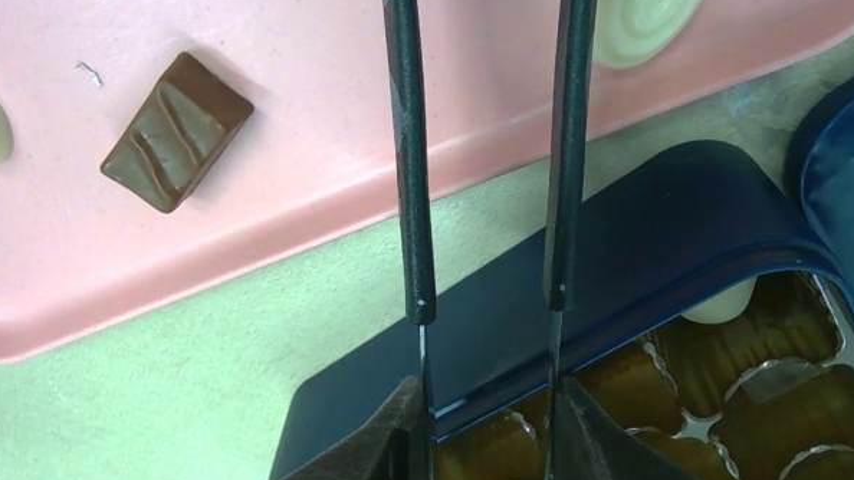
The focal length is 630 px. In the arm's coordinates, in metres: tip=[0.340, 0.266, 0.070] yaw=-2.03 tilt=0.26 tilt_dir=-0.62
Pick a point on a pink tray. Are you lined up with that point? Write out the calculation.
Pink tray: at (26, 255)
Going straight down, the gripper lands at: (488, 339)
Error right in the picture ≈ -0.135 m
Error up in the picture ≈ 0.008 m
Picture right, in the arm's axes = (cos(yaw), sin(yaw)) = (cos(-2.03), sin(-2.03)) = (-0.443, -0.896)
Picture up, in the arm's axes = (-sin(yaw), cos(yaw)) = (0.896, -0.443)
Move = error right × picture right + error up × picture up = -0.135 × (-0.443, -0.896) + 0.008 × (0.896, -0.443) = (0.067, 0.117) m
Target = tip + move = (0.340, 0.266) + (0.067, 0.117) = (0.407, 0.383) m
Length of the move = √(0.067² + 0.117²) = 0.135 m
Lined up (within 0.02 m)? 0.135 ≥ 0.02, so no
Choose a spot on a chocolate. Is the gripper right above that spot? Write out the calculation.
Chocolate: at (187, 122)
Going straight down, the gripper lands at: (488, 339)
Error right in the picture ≈ -0.070 m
Error up in the picture ≈ 0.051 m
Picture right, in the arm's axes = (cos(yaw), sin(yaw)) = (cos(-2.03), sin(-2.03)) = (-0.443, -0.896)
Picture up, in the arm's axes = (-sin(yaw), cos(yaw)) = (0.896, -0.443)
Move = error right × picture right + error up × picture up = -0.070 × (-0.443, -0.896) + 0.051 × (0.896, -0.443) = (0.077, 0.040) m
Target = tip + move = (0.340, 0.266) + (0.077, 0.040) = (0.417, 0.306) m
Length of the move = √(0.077² + 0.040²) = 0.087 m
Lined up (within 0.02 m)? 0.087 ≥ 0.02, so no
